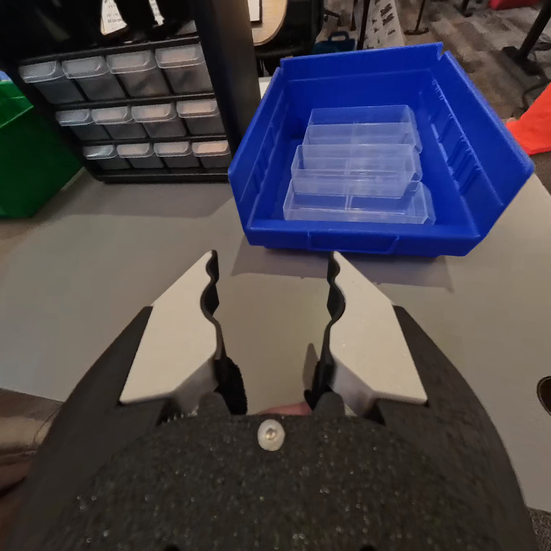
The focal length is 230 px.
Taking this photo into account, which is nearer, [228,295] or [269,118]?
[228,295]

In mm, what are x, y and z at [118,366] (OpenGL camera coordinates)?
(-46, -27, -68)

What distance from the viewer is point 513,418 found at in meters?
0.161

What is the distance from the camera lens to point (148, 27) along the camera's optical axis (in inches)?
9.59

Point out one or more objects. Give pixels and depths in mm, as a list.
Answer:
- green bin (26, 155): 348 mm
- black cabinet (149, 138): 324 mm
- blue bin (351, 238): 212 mm
- grey table (104, 268): 287 mm
- orange cone (533, 119): 1223 mm

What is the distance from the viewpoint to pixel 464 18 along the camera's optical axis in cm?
265.6

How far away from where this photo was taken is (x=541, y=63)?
1828 millimetres

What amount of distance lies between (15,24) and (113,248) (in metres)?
0.253

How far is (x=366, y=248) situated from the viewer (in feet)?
0.720

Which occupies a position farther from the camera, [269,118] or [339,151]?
[339,151]

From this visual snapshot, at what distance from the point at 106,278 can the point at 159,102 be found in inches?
8.77

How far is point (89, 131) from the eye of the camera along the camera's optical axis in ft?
1.082

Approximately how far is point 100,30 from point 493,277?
18.44 inches

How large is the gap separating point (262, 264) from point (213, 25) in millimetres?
230

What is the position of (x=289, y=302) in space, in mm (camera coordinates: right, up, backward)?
(14, -27, -232)

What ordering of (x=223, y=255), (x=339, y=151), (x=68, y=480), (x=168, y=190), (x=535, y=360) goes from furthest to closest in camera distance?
(x=168, y=190) → (x=339, y=151) → (x=223, y=255) → (x=535, y=360) → (x=68, y=480)

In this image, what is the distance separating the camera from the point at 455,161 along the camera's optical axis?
0.229 metres

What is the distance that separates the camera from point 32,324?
9.89 inches
